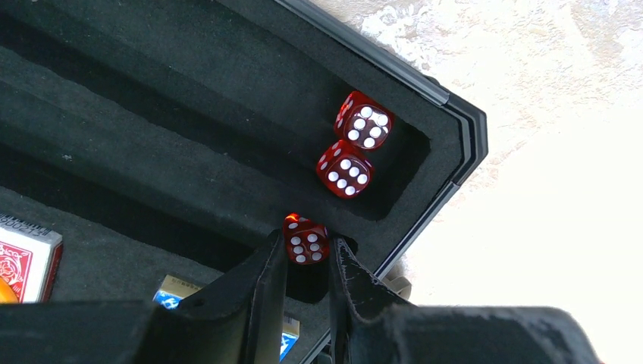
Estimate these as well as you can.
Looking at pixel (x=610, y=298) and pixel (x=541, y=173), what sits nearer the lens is pixel (x=541, y=173).
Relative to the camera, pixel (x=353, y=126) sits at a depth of 11.9 centimetres.
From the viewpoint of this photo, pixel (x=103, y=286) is 14.0 centimetres away.
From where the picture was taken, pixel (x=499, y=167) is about 18.2 centimetres away.
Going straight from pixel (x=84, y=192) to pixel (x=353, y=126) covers 11.4 centimetres.
